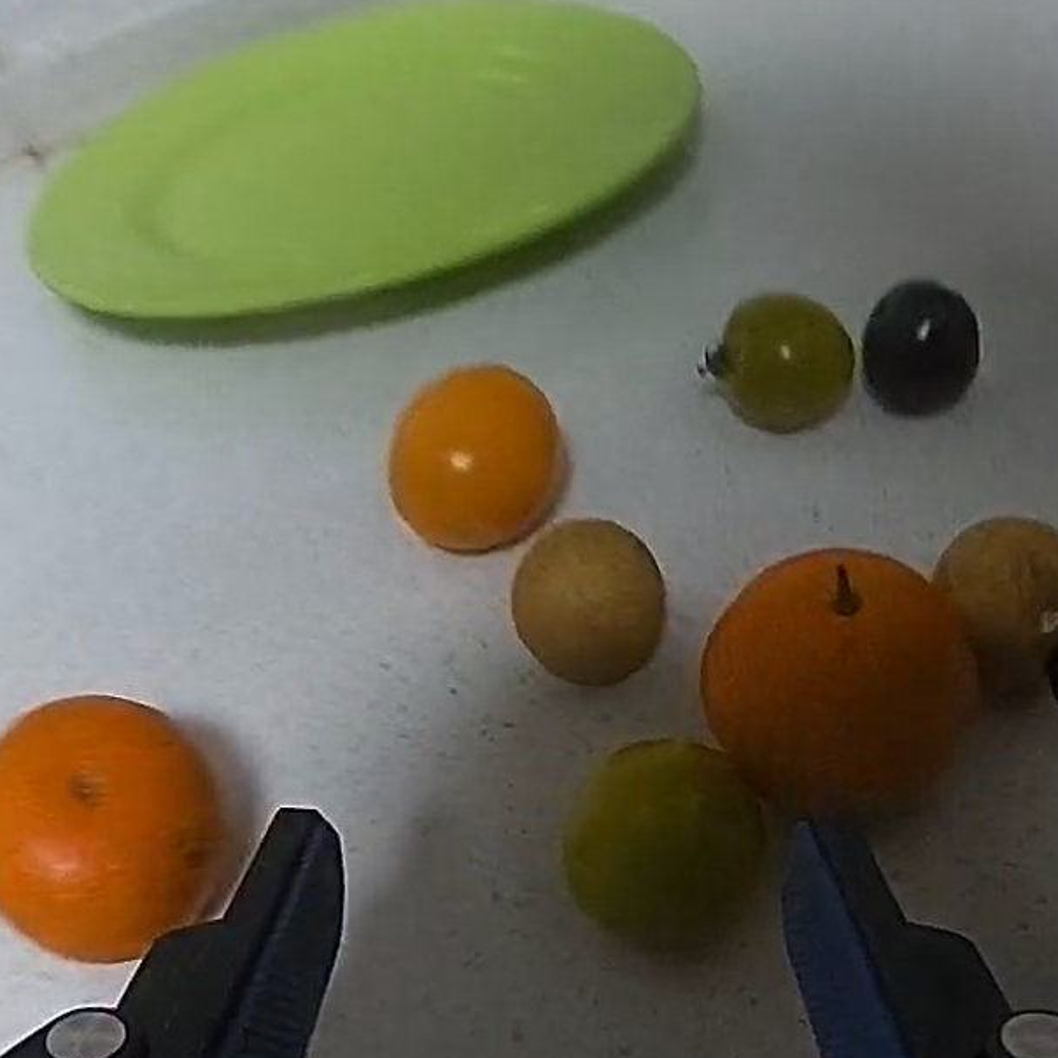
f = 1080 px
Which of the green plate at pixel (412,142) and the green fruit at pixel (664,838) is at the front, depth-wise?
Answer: The green fruit.
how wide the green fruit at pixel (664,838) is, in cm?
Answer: 2.7 cm.
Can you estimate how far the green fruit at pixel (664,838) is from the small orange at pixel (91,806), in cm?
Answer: 7.9 cm.
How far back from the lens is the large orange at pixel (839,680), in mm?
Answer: 139 mm.
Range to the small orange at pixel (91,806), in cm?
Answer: 13.7 cm.
